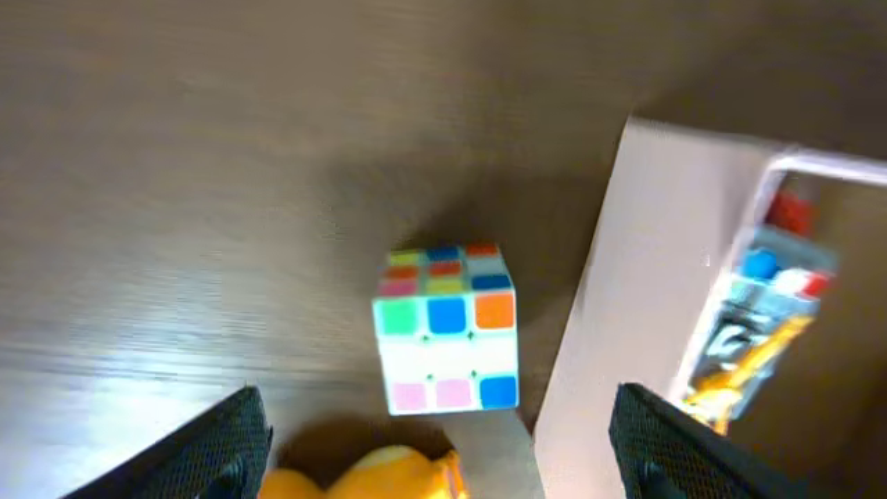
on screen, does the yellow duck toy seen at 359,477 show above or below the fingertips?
Below
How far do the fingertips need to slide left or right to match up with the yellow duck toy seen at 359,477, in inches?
Left 1.8 in
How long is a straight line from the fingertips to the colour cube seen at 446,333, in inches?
Roughly 3.1 in
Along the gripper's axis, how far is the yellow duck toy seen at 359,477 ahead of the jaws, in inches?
Roughly 3.5 in
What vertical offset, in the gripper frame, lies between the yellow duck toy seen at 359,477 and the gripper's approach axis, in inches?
Down 5.5 in
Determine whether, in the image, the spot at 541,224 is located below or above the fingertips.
Above
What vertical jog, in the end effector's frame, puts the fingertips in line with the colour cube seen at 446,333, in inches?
Down 1.3 in
